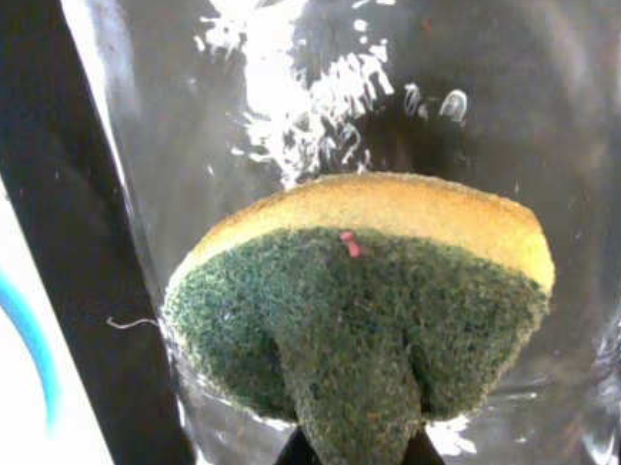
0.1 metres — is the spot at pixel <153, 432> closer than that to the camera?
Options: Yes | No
No
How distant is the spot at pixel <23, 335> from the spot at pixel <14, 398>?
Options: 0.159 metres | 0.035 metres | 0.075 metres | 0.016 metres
0.035 metres
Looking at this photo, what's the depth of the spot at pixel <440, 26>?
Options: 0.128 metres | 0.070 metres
0.128 metres
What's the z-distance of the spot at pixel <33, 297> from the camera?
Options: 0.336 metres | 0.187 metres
0.187 metres
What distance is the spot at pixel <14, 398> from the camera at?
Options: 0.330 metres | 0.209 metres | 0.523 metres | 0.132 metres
0.209 metres
